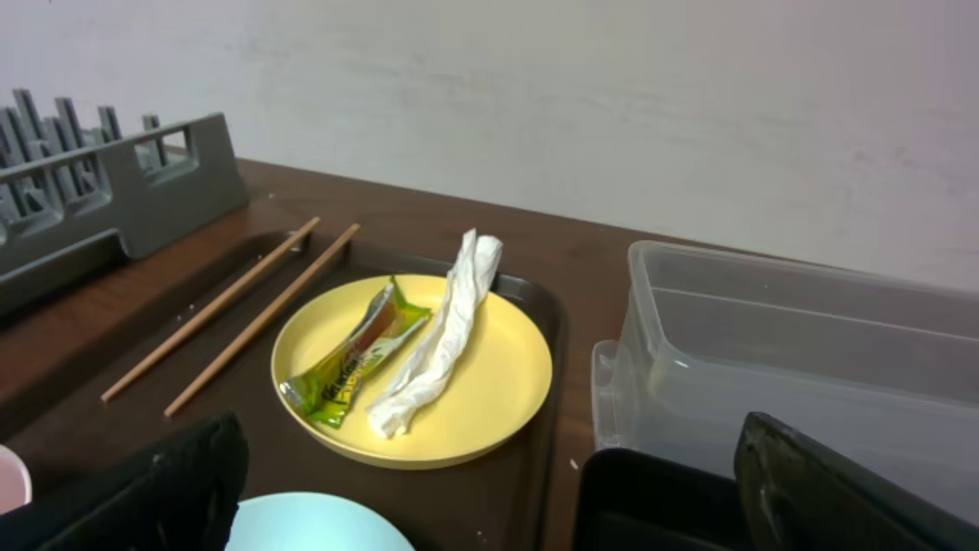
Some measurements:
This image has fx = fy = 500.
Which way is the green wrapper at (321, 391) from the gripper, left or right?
Left

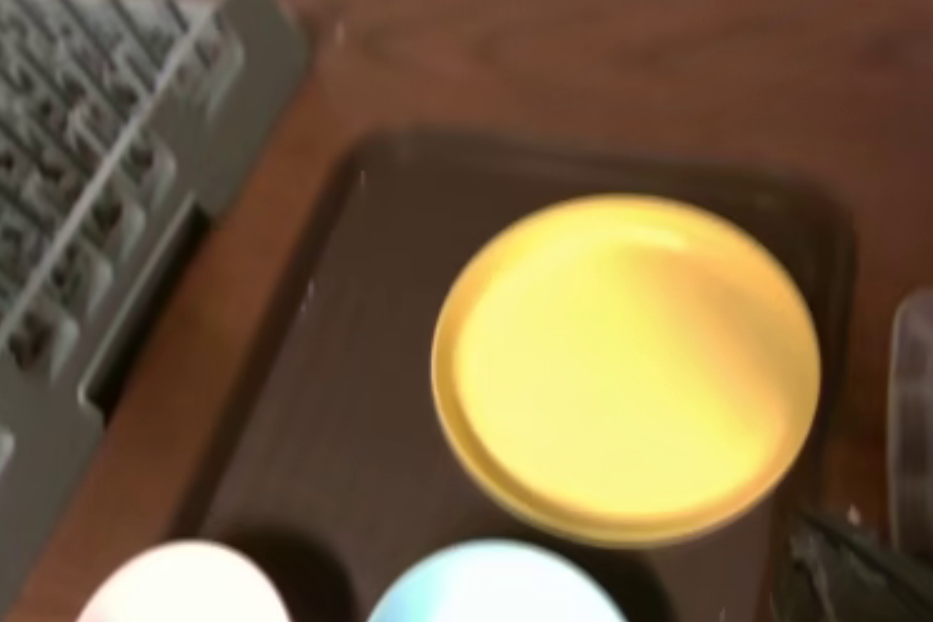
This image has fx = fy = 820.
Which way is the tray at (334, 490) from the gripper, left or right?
Left

